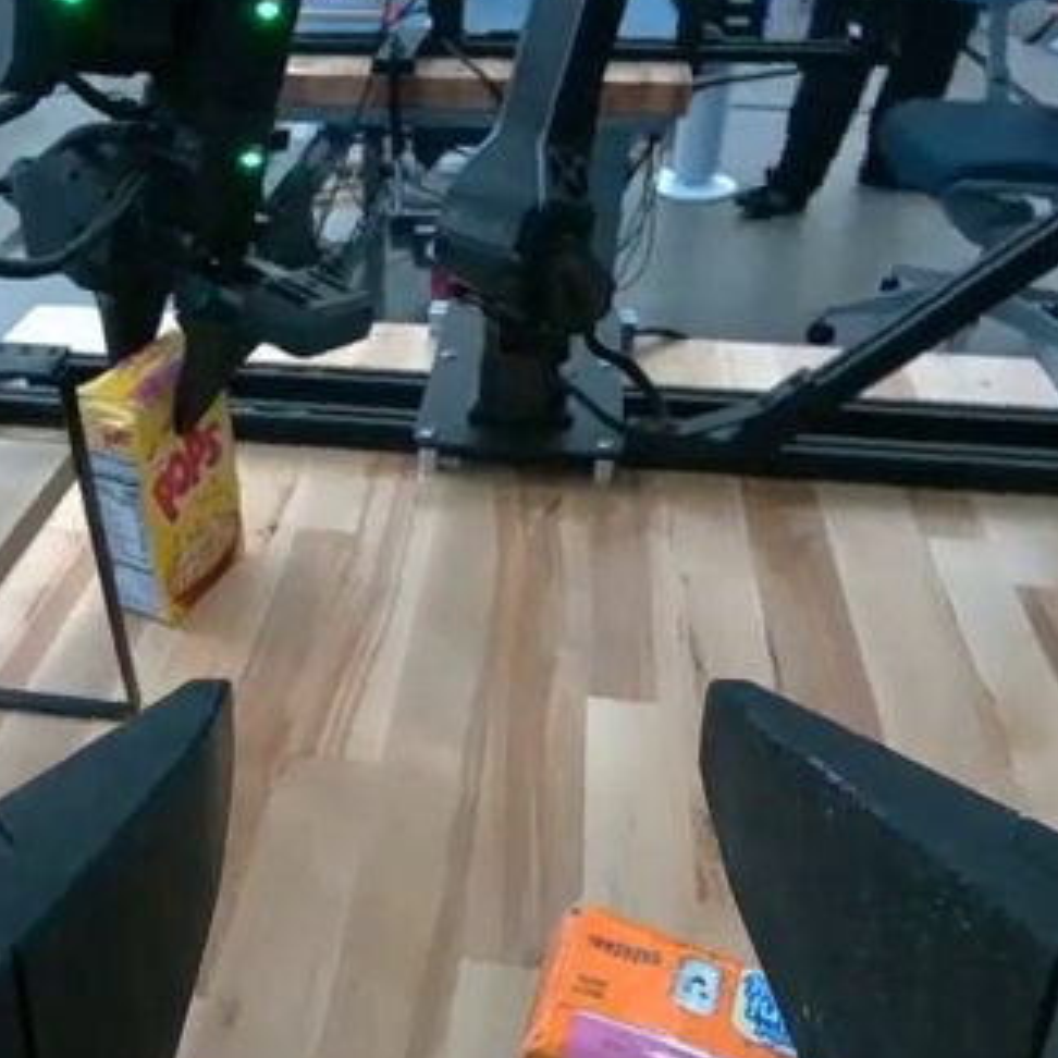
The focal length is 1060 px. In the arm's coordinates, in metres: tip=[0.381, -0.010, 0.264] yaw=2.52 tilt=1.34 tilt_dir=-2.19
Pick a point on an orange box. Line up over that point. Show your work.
Orange box: at (657, 1049)
Going straight down, the gripper lands: below the picture
Offset right in the picture ≈ 0.046 m
Offset up in the picture ≈ 0.053 m
Picture right, in the arm's axes = (cos(yaw), sin(yaw)) = (cos(2.52), sin(2.52)) = (-0.813, 0.582)
Picture up, in the arm's axes = (-sin(yaw), cos(yaw)) = (-0.582, -0.813)
Move = offset right × picture right + offset up × picture up = 0.046 × (-0.813, 0.582) + 0.053 × (-0.582, -0.813) = (-0.068, -0.016) m
Goal = tip + move = (0.381, -0.010) + (-0.068, -0.016) = (0.313, -0.026) m
Distance to move = √((-0.068)² + (-0.016)²) = 0.070 m
Already lined up (within 0.02 m)? 0.070 ≥ 0.02, so no
